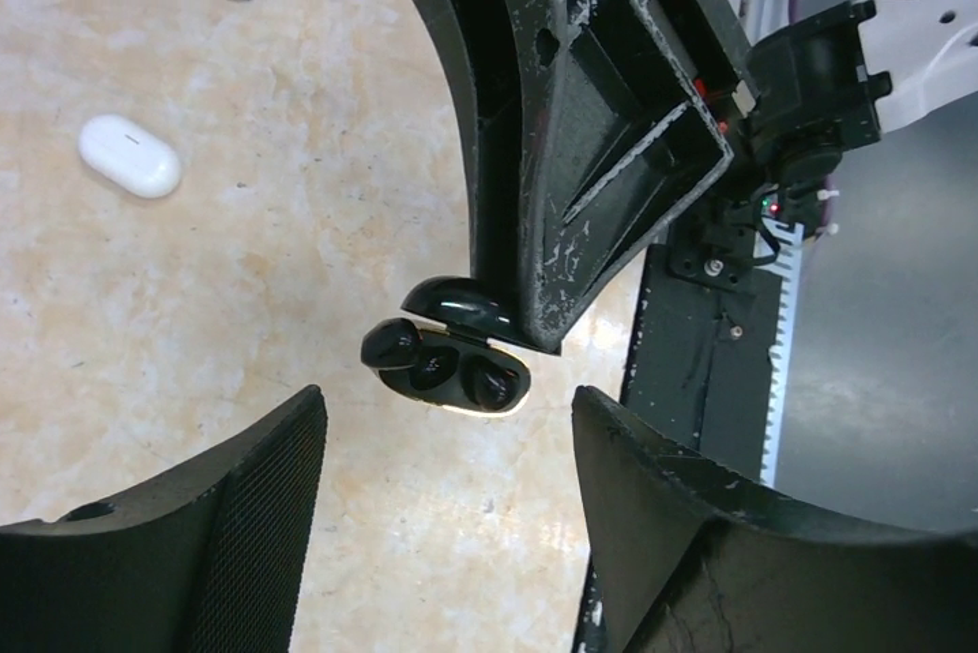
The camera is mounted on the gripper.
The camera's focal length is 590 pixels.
> The small black rounded earbud located at (390,349) width in millimeters?
It measures about 17mm.
> Estimate how far from the lens the small black rounded earbud located at (390,349) is. Measure in millimeters.
168mm.
